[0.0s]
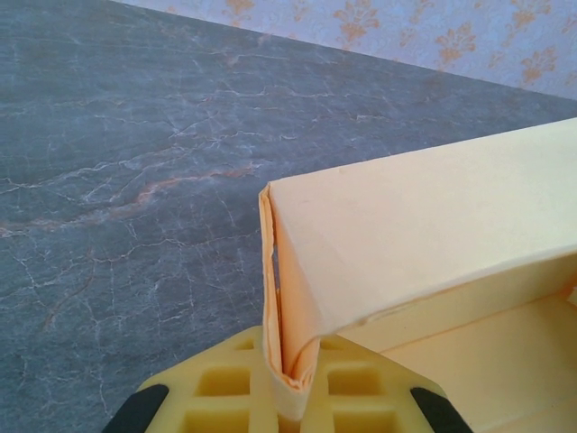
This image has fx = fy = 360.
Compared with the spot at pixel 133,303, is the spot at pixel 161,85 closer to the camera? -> No
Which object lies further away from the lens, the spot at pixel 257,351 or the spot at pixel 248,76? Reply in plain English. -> I think the spot at pixel 248,76.
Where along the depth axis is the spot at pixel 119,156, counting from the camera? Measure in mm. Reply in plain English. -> Roughly 229 millimetres.
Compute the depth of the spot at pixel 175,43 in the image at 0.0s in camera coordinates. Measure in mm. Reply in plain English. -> I'd say 346 millimetres.
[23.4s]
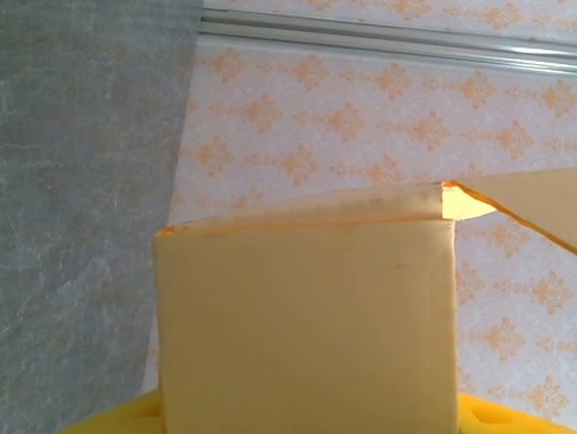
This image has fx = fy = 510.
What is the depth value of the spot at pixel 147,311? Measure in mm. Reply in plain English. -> Around 625 millimetres.
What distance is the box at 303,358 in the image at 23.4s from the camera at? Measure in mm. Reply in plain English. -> 64 millimetres or so.
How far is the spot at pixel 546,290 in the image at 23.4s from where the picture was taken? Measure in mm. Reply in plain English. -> 672 millimetres or so.
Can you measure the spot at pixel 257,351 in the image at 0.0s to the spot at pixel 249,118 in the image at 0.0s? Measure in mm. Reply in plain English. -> The distance is about 244 millimetres.
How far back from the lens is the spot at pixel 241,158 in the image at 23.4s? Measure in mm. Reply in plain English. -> Its depth is about 734 millimetres.
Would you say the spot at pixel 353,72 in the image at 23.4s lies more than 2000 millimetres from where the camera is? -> No
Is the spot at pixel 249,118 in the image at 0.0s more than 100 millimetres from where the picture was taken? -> Yes
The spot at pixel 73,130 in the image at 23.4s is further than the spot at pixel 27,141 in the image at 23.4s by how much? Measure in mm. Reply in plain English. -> Close to 57 millimetres.
